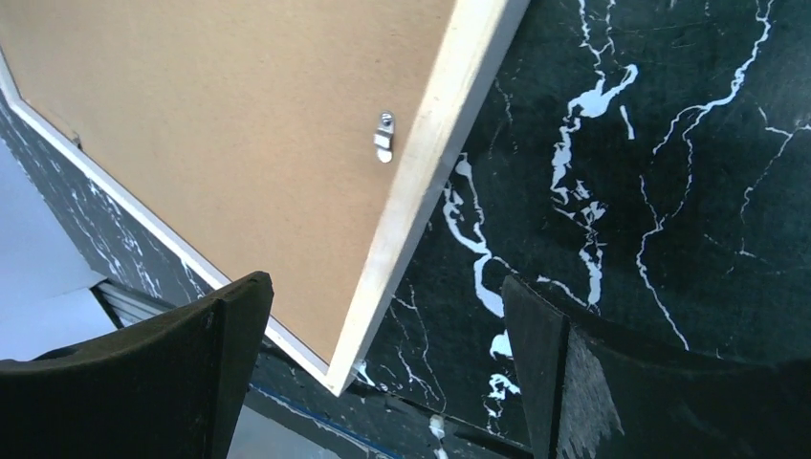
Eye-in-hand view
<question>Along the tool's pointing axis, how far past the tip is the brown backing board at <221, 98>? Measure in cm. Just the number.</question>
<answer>12.1</answer>
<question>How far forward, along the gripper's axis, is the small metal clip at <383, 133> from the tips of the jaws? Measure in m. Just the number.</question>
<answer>0.063</answer>
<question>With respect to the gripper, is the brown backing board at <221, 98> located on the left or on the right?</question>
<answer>left</answer>
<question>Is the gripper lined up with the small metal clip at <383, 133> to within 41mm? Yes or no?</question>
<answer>Yes.</answer>
